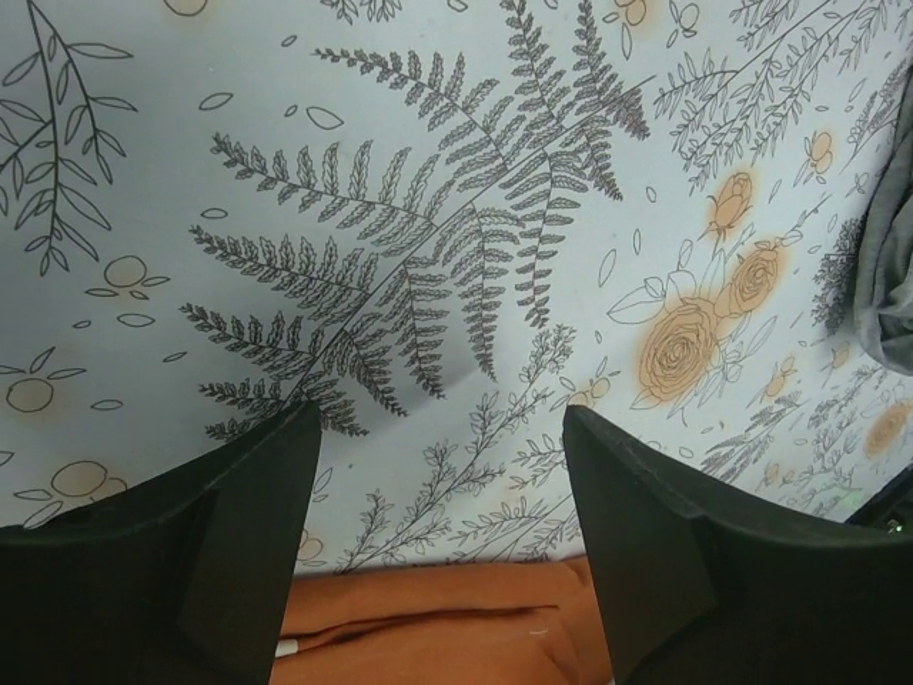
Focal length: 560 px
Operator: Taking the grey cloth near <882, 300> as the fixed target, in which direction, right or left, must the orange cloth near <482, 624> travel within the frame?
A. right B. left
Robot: A
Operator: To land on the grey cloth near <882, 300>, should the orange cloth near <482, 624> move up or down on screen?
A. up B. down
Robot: A
